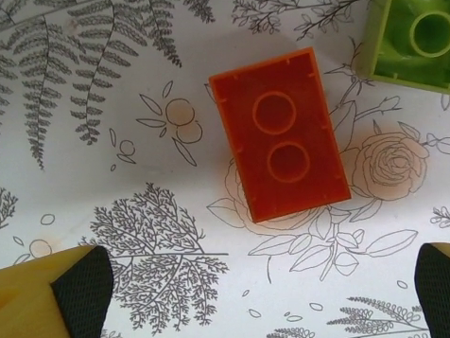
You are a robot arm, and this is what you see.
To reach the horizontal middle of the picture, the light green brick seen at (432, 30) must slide left.
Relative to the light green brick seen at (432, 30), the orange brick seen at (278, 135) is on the left in the image.
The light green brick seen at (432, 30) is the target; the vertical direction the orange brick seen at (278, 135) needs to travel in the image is up.
